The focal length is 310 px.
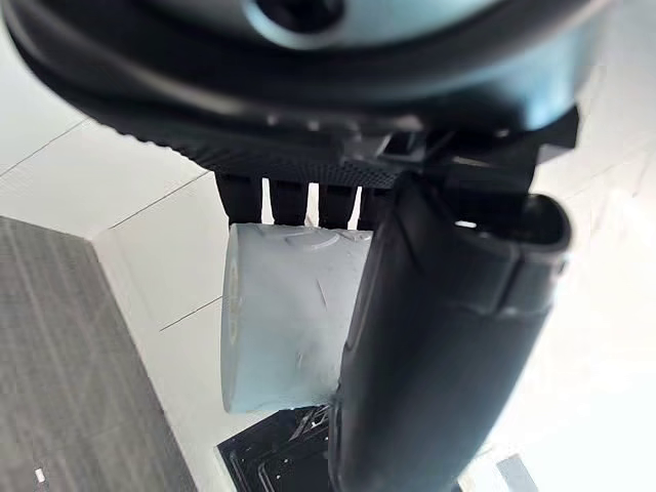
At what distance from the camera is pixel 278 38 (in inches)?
1.58

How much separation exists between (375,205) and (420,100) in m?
0.07

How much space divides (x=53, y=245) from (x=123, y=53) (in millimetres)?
1381

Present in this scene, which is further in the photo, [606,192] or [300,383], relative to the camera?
[606,192]

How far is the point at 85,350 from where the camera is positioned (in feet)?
3.09

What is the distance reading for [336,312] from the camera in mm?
103

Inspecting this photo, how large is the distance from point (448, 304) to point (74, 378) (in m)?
1.17

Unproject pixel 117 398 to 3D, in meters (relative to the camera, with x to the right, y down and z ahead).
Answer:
(-0.693, 0.431, 0.952)

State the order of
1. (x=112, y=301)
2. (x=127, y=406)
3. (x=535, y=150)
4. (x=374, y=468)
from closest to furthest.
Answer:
(x=535, y=150) < (x=374, y=468) < (x=127, y=406) < (x=112, y=301)

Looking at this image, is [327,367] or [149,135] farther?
[327,367]

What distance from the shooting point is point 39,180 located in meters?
0.82

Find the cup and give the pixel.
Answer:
(287,308)

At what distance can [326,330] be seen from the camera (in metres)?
0.10

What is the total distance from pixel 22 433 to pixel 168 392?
42.2 centimetres

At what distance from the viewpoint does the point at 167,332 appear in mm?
1108

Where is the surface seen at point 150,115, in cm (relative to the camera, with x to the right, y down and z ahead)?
(-2.9, -2.1, 4.6)

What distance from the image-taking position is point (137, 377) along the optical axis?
1.06 meters

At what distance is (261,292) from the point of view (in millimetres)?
100
